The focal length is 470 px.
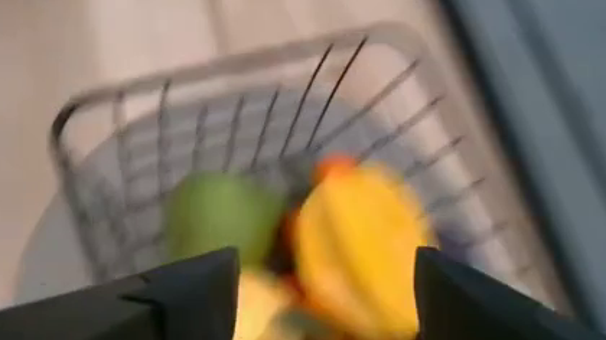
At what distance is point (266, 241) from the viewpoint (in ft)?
0.906

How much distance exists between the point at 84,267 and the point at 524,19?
200.4cm

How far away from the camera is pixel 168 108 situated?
37.4 centimetres

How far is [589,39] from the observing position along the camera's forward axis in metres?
1.985

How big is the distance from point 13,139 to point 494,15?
74.26 inches

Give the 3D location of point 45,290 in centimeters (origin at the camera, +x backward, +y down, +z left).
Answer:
(-29.9, 8.1, 17.3)

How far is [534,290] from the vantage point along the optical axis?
419 millimetres

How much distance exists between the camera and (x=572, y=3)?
6.672 feet

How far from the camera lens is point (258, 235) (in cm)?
27.0

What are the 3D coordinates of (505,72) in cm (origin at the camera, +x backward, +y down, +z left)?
(-177.1, -35.3, -73.7)

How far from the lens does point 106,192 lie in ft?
1.099

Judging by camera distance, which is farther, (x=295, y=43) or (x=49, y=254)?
(x=295, y=43)

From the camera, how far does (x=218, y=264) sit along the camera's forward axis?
88mm

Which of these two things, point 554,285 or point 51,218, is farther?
point 554,285

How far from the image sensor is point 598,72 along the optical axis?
192.8cm

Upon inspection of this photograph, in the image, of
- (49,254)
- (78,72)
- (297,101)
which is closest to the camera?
(49,254)

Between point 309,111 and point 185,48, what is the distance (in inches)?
4.65

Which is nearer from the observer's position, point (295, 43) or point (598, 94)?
point (295, 43)

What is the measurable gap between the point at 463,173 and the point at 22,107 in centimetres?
37.3

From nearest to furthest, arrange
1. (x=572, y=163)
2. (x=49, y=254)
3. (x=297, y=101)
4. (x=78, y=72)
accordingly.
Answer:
(x=49, y=254) → (x=78, y=72) → (x=297, y=101) → (x=572, y=163)

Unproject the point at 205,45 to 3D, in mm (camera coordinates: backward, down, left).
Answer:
(-405, -107, 84)

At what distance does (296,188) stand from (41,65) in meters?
0.219

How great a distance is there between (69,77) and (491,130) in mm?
380
